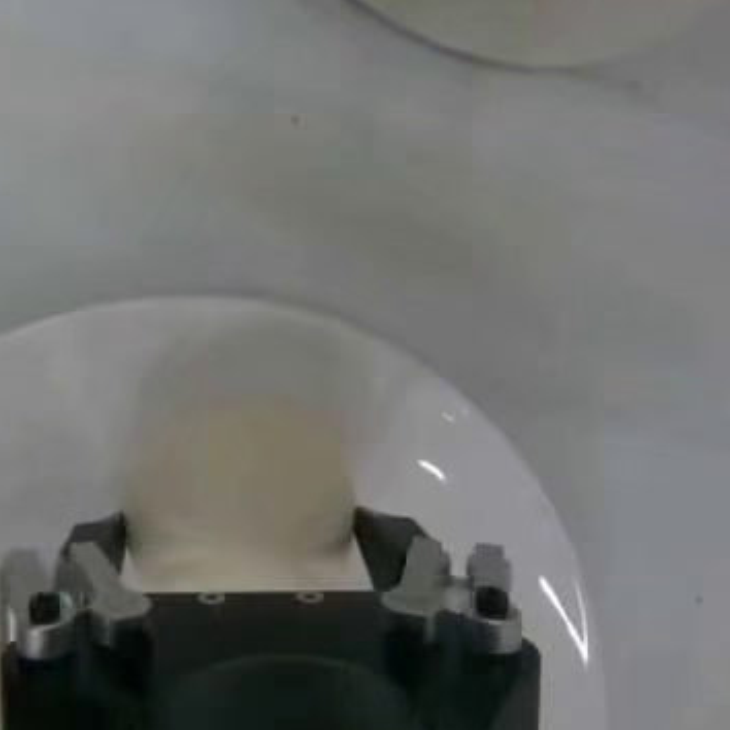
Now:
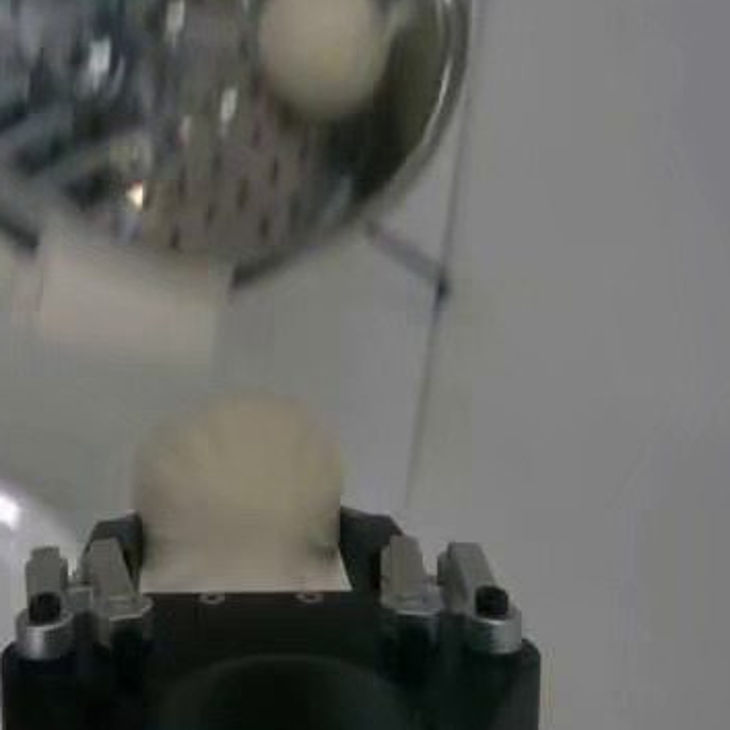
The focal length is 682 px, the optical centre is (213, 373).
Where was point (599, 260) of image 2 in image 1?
out of view
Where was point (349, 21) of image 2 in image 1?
out of view
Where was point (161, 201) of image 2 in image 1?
out of view
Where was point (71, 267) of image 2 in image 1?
out of view
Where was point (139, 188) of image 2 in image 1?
out of view
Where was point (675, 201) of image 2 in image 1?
out of view
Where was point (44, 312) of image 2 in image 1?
out of view
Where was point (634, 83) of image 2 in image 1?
out of view
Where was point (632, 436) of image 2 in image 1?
out of view
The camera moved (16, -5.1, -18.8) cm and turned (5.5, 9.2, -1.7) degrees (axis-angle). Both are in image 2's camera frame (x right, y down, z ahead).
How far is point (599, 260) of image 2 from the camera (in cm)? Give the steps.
Match in image 1: out of view, so can't triangulate
Depth by eye ≈ 58.9 cm
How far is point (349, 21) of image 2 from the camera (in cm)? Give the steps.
Match in image 1: out of view, so can't triangulate
Depth by eye ≈ 34.3 cm
